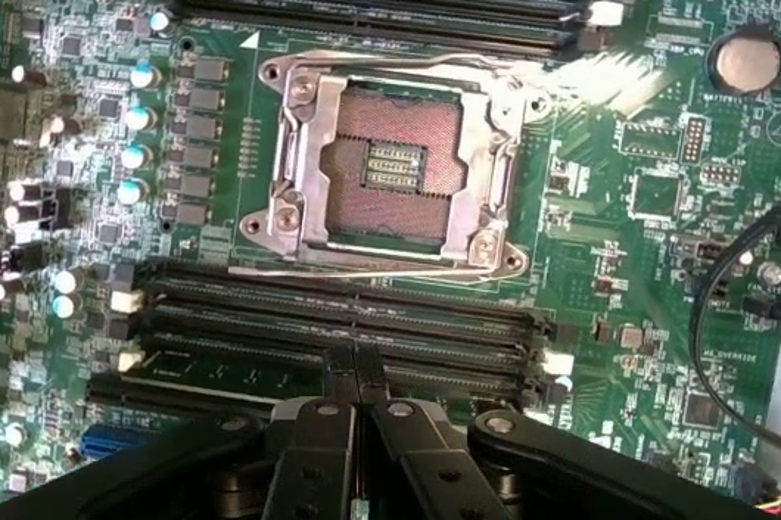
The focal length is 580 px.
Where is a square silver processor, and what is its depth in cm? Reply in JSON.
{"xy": [397, 149], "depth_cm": 20.4}
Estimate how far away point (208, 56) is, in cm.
20.8
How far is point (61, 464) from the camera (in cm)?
22.3
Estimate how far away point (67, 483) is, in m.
0.082
